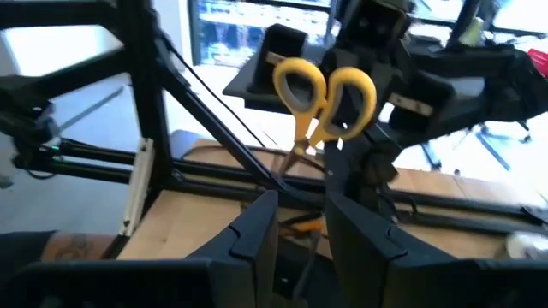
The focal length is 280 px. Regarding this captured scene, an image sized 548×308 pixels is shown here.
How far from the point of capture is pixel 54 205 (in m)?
1.48

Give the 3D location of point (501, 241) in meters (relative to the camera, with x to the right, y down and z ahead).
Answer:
(0.385, 0.151, 0.478)

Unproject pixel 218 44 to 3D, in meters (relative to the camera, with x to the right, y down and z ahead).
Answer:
(-0.758, -1.378, 3.442)

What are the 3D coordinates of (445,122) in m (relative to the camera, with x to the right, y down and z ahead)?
(0.178, -0.034, 0.296)

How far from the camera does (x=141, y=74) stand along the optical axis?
381mm

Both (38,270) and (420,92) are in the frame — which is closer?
(38,270)

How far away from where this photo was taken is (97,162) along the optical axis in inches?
21.23

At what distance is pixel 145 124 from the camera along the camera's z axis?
0.43 meters

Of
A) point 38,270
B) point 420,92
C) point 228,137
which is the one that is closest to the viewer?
point 38,270

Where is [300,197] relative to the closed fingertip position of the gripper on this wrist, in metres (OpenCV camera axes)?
(0.025, 0.055, 0.373)

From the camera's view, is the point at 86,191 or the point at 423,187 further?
the point at 86,191

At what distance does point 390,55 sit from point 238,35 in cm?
345.2

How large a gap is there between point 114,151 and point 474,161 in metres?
2.71

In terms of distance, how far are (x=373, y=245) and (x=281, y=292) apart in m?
0.32

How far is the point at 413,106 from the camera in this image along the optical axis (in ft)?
0.94

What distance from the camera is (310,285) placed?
14.88 inches

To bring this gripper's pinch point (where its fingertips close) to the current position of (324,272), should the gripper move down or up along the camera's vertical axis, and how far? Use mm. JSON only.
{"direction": "down", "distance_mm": 150}

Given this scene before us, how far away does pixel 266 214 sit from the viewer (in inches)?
3.23

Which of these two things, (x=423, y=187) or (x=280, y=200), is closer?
(x=280, y=200)

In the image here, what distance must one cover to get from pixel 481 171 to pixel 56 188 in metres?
3.01

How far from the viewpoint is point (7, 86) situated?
1.467 ft

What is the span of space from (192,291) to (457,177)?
2.345 ft

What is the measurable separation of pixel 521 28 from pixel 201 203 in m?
4.03

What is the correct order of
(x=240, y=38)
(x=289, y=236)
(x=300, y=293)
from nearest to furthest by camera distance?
(x=300, y=293) < (x=289, y=236) < (x=240, y=38)

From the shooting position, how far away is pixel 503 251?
0.44 m

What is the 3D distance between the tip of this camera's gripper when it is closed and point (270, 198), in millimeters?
19

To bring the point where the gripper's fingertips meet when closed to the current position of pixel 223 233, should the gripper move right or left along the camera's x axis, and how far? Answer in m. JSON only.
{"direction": "left", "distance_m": 0.025}
